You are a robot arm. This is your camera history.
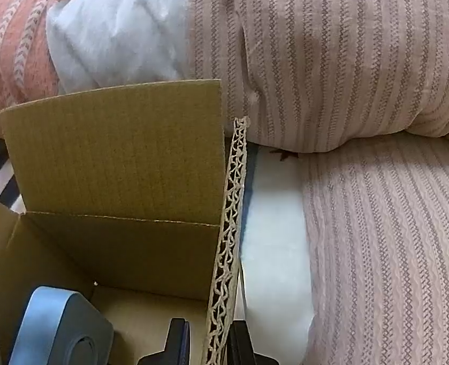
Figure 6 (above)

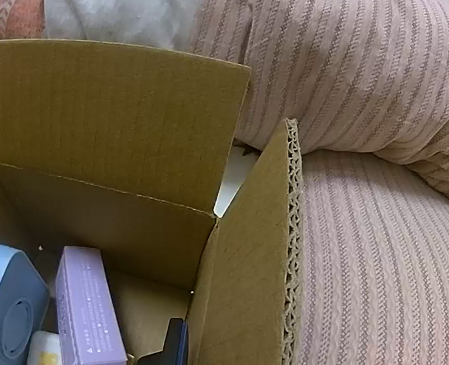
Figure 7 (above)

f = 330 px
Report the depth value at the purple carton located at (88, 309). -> about 17.0 centimetres
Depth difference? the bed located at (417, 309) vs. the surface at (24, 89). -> about 3.7 centimetres
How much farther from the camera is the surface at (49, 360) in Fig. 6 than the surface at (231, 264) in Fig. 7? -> 2.9 centimetres
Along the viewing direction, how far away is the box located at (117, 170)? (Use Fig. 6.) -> about 15.6 centimetres
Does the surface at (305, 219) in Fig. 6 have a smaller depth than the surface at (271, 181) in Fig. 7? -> no
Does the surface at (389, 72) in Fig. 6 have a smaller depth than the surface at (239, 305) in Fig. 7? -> no
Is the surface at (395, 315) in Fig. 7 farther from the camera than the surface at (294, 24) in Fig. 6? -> no
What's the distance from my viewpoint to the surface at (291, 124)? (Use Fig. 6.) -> about 26.9 centimetres
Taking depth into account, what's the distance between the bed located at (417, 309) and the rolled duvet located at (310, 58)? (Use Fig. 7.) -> about 18.2 centimetres
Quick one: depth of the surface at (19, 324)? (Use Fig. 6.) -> about 16.5 centimetres
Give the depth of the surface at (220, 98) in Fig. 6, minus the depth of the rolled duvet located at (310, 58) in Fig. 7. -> -8.7 centimetres
